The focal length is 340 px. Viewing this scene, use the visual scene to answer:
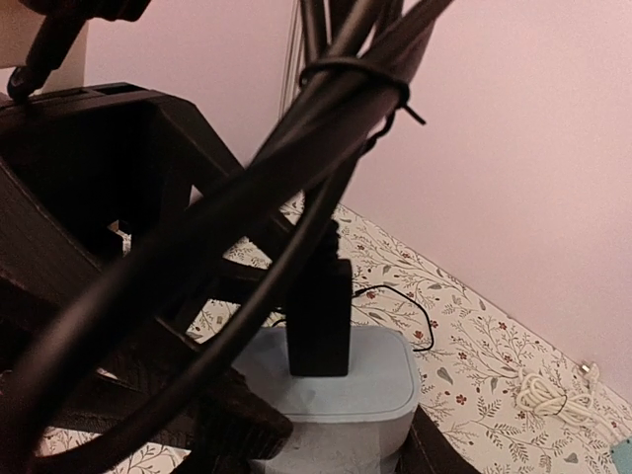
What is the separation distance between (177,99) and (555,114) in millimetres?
521

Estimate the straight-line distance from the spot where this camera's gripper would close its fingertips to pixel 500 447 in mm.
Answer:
425

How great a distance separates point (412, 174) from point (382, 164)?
0.230 feet

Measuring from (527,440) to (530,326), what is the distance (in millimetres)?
238

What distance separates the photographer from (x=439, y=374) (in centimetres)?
44.3

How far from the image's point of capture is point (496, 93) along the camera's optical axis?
45.4 cm

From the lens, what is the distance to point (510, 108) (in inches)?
17.54

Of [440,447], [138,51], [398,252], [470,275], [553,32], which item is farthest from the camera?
[398,252]

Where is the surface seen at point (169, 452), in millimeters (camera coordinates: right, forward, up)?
(-167, 300, -246)

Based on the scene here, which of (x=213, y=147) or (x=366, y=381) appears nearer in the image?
(x=366, y=381)

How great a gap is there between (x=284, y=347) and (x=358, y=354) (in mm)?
17

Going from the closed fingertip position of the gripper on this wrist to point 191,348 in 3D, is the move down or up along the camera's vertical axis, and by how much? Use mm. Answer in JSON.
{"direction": "up", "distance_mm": 34}

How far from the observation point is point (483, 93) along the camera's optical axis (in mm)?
468

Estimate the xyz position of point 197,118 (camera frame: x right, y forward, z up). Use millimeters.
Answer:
(-37, 97, 37)

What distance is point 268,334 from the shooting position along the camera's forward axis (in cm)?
7.8

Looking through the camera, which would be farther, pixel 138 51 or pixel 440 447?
pixel 138 51

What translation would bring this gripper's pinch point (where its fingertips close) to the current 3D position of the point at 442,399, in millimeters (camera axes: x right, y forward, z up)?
(173, 316, -176)

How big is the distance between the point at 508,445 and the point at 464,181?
43.4 centimetres

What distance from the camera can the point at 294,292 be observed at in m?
0.058

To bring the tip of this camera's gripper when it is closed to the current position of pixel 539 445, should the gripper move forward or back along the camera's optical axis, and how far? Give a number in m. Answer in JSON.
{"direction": "forward", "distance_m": 0.252}

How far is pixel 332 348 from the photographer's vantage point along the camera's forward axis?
0.208 feet

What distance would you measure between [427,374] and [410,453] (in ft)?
1.377

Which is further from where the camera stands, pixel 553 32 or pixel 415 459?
pixel 553 32

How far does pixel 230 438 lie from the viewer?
5.5 cm

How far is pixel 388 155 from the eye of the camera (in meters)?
0.646

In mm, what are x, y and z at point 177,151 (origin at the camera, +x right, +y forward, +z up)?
(-41, 91, 24)

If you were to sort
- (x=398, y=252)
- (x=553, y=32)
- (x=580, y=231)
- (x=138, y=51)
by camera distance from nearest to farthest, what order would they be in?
1. (x=553, y=32)
2. (x=580, y=231)
3. (x=138, y=51)
4. (x=398, y=252)
